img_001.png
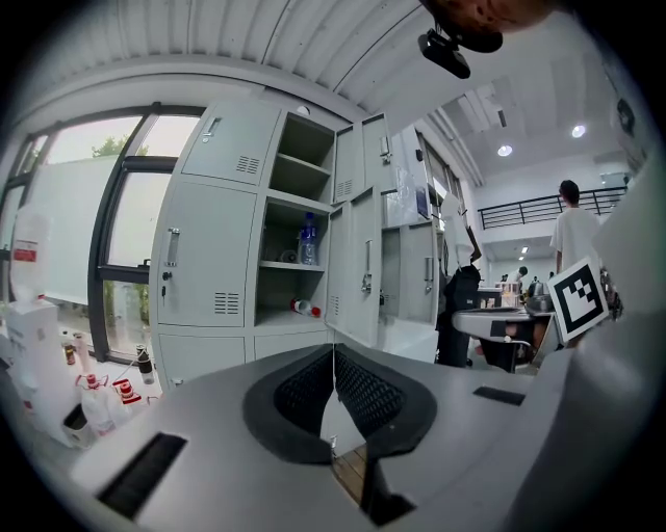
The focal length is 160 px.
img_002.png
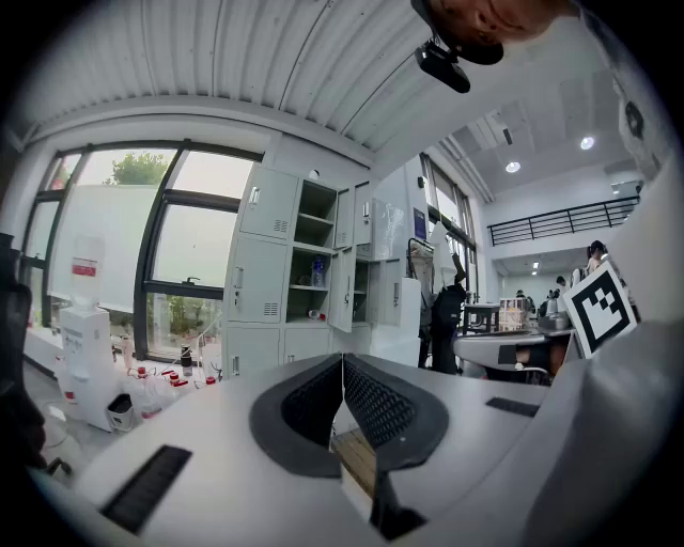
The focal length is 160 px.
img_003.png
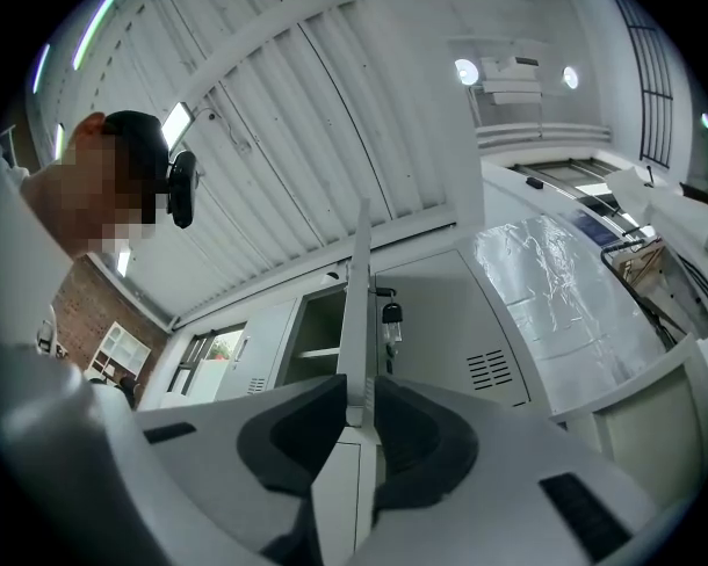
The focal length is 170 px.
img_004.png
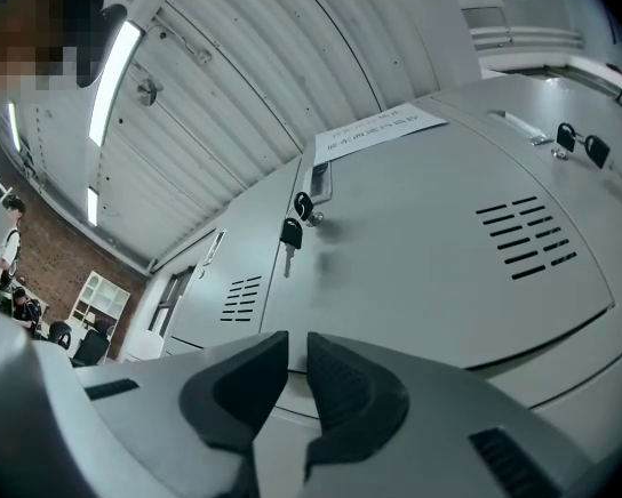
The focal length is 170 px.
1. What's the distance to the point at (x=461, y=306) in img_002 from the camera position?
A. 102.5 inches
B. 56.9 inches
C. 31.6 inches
B
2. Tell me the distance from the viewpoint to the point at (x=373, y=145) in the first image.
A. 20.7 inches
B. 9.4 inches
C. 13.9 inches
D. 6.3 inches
A
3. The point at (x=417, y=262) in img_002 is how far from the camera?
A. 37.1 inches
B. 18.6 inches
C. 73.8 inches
C
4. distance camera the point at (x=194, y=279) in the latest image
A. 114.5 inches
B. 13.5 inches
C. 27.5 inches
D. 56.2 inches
B
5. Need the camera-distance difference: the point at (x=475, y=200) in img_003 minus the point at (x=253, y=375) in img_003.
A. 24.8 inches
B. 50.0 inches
A
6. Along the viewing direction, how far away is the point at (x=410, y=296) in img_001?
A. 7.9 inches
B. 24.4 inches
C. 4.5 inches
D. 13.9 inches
B
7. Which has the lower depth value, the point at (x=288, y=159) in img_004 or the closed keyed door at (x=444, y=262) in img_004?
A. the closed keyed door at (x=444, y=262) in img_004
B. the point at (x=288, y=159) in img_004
A
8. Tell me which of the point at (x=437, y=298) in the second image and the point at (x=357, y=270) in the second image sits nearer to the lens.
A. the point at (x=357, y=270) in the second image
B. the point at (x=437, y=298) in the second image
A
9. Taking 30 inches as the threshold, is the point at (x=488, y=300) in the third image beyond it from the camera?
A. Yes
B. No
B
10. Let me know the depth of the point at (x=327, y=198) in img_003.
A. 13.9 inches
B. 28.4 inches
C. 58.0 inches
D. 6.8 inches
C
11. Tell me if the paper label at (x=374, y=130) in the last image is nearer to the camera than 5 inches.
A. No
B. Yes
A
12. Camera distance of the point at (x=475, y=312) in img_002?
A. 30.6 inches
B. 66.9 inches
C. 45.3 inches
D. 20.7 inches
B
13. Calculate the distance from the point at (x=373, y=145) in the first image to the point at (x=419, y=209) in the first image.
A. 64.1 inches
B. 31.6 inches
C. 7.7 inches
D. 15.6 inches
A
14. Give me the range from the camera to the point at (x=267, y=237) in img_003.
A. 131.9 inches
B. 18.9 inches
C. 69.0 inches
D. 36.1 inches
C
